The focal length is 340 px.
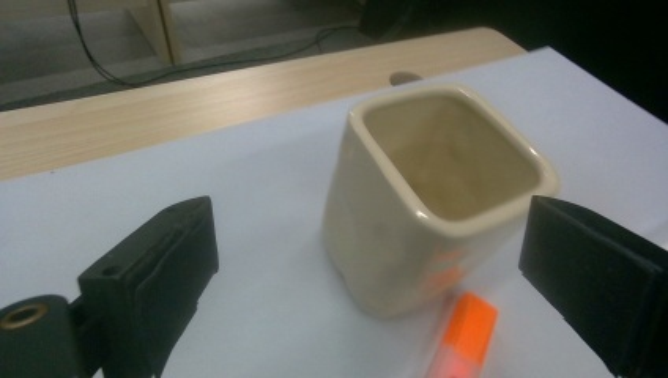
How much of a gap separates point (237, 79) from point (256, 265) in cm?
22.4

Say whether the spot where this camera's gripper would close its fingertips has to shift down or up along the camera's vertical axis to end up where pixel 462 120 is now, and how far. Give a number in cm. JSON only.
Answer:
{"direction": "up", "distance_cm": 4.4}

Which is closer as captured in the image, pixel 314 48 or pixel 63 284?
pixel 63 284

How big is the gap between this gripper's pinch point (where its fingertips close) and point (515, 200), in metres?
0.067

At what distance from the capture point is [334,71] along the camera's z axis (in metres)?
0.395

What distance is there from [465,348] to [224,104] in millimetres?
286

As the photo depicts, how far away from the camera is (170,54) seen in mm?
1301

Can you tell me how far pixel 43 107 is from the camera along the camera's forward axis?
0.951ft

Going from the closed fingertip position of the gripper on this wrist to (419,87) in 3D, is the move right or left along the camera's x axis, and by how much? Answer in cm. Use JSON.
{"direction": "right", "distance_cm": 3.4}

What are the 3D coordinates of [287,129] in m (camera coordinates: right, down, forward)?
(-0.039, -0.050, 0.291)

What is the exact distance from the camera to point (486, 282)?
0.234m

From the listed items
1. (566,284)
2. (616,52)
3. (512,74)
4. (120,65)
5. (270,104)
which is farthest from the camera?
(120,65)

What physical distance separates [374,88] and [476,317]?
269 mm

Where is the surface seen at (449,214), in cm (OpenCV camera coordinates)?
(7.6, 1.7, 22.1)

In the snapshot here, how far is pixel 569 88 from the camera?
42.2cm

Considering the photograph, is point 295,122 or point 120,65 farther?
point 120,65

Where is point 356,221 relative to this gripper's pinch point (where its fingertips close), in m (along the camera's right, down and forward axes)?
(0.001, 0.010, 0.055)

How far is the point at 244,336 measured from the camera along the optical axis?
18.7 cm

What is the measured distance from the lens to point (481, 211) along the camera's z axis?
197mm

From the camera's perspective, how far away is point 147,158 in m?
0.250

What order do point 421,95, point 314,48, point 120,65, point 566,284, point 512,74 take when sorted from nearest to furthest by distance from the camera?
point 566,284, point 421,95, point 512,74, point 120,65, point 314,48

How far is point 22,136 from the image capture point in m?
0.269

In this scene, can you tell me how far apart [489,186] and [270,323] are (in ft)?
0.472

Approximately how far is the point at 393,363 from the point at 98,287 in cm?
17.4

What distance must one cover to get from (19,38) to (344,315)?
1709mm

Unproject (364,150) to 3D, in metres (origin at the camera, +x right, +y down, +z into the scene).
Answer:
(0.013, -0.016, 0.143)

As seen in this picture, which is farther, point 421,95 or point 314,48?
point 314,48
